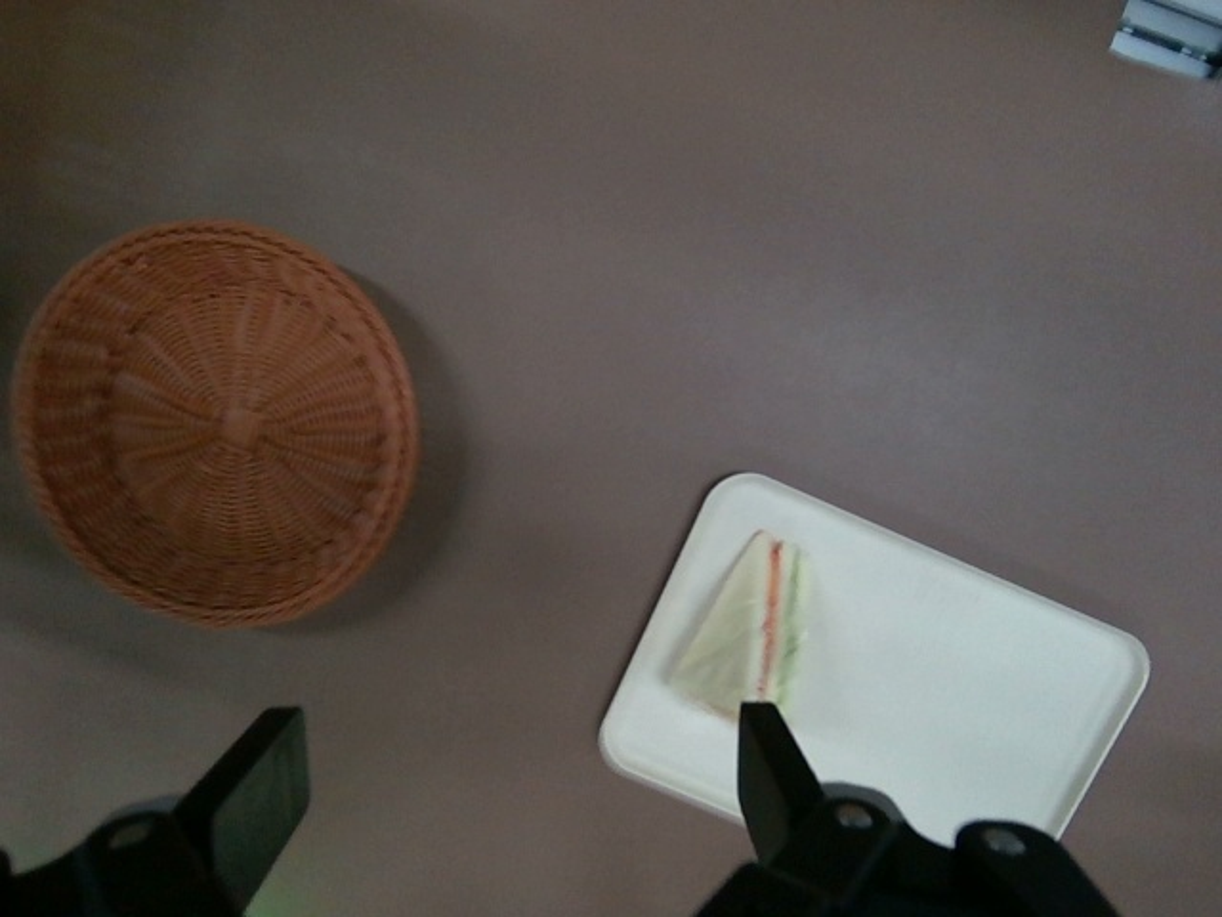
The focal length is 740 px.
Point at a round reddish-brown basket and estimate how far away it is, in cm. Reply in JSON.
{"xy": [214, 402], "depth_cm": 56.7}
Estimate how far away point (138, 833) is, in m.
0.102
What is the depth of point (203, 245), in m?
0.523
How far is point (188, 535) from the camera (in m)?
0.580
